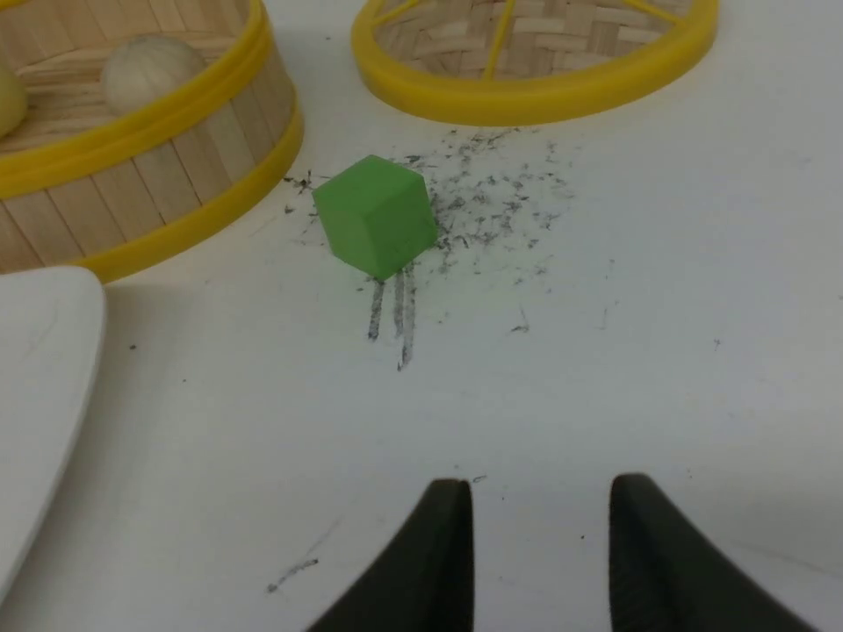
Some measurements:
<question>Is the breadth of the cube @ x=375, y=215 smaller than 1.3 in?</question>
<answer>No</answer>
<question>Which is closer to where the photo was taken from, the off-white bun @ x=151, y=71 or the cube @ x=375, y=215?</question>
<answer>The cube is closer to the camera.</answer>
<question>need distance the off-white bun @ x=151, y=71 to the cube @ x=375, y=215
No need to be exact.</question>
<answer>Approximately 15 cm.</answer>
